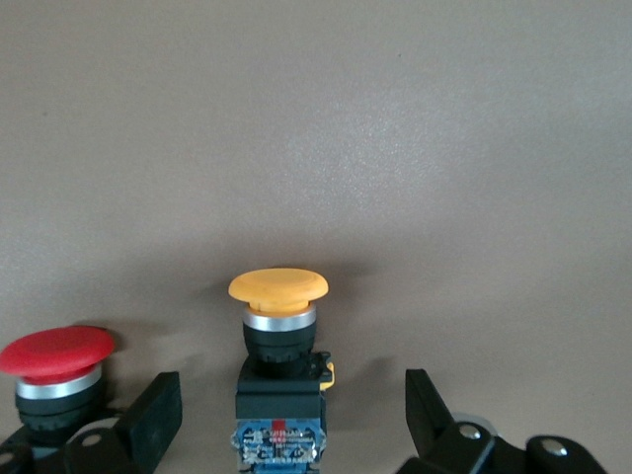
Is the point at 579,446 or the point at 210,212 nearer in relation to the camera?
the point at 579,446

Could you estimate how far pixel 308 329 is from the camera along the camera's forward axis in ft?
0.514

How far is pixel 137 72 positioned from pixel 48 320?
118 millimetres

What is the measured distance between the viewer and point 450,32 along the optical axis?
16.5 cm

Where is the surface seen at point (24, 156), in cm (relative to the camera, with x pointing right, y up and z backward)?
(-13.0, 3.6, -16.7)

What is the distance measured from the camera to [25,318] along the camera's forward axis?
0.172 metres

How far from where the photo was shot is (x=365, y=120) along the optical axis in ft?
0.550

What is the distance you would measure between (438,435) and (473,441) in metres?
0.014

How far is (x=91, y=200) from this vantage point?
16.9cm

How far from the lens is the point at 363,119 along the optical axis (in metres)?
0.168

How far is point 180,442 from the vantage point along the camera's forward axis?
0.177 metres

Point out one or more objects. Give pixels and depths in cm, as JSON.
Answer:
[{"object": "yellow button", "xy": [277, 326], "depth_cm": 15.1}]

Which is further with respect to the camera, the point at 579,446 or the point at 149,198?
the point at 149,198

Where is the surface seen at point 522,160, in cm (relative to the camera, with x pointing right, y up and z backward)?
(9.1, 3.5, -17.0)

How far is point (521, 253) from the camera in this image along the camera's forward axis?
6.80 inches

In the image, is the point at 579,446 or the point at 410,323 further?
the point at 410,323

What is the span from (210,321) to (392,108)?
0.125 m

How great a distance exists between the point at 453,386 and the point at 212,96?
0.171m
